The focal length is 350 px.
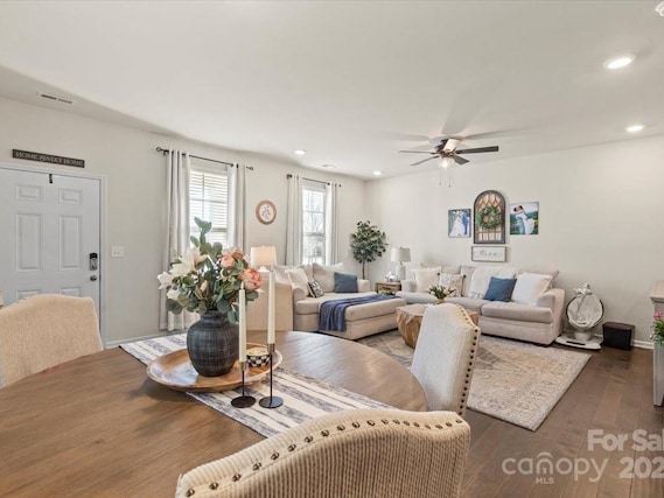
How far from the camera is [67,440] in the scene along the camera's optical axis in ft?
2.88

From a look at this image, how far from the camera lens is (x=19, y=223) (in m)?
3.51

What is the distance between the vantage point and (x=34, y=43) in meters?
2.46

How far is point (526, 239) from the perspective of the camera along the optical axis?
5341mm

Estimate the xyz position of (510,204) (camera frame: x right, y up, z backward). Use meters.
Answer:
(2.83, 0.70, -5.51)

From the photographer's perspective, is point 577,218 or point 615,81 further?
point 577,218

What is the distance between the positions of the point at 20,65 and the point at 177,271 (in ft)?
9.52

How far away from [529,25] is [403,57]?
820 mm

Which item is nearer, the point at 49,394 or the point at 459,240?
the point at 49,394

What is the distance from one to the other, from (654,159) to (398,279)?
395 cm

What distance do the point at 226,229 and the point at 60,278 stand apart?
82.0 inches

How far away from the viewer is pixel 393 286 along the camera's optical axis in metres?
6.25

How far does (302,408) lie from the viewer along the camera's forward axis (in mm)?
1052

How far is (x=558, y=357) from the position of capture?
3838 millimetres

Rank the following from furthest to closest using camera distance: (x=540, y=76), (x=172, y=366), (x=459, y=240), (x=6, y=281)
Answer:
(x=459, y=240) > (x=6, y=281) > (x=540, y=76) > (x=172, y=366)

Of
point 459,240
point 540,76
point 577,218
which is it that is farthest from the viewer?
point 459,240

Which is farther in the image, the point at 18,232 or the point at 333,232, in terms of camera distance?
the point at 333,232

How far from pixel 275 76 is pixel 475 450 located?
309cm

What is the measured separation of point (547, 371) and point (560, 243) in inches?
93.9

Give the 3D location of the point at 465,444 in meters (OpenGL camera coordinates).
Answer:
(0.22, -0.33, -0.58)

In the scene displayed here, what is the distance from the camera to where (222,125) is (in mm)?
4066

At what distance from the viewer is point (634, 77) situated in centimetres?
282

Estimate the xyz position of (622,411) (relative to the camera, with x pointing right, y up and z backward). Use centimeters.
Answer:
(220, -123, -262)
